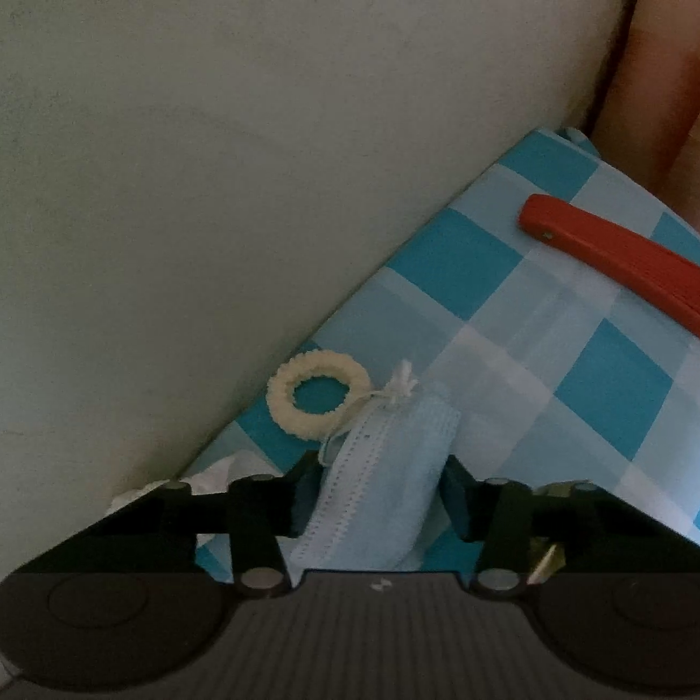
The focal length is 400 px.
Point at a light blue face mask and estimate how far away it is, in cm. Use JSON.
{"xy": [378, 489], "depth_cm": 13.4}
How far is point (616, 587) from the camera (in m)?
0.05
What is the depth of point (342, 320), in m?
0.20
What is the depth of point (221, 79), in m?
0.07
